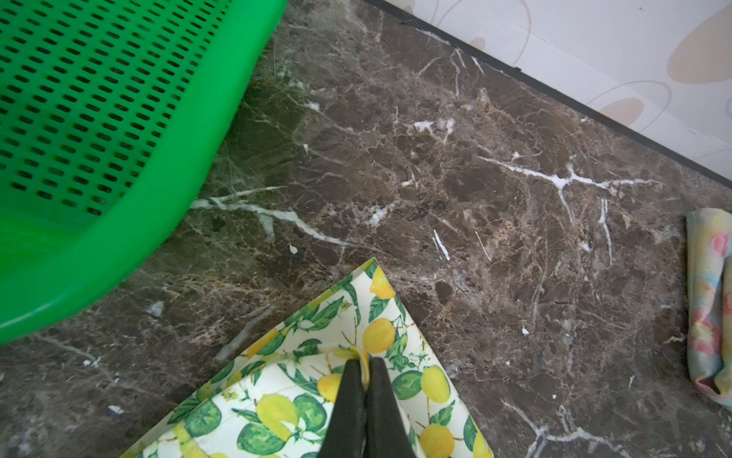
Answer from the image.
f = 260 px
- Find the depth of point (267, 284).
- About 16.8 cm.
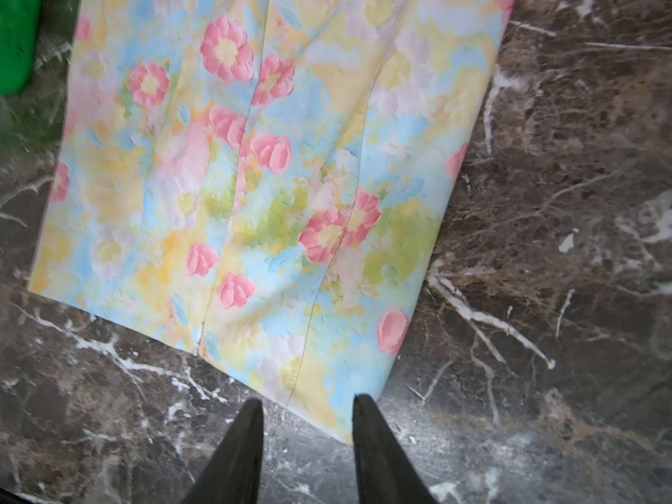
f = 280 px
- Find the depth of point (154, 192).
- About 25.1 cm.
